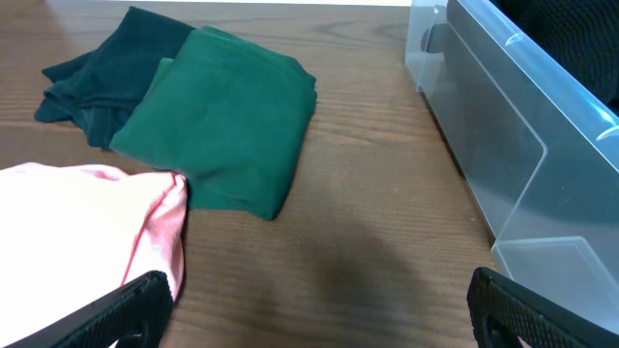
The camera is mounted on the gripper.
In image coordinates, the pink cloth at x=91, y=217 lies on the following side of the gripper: left.
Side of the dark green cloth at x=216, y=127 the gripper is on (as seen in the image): right
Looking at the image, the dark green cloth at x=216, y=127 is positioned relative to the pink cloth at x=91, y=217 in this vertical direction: up.
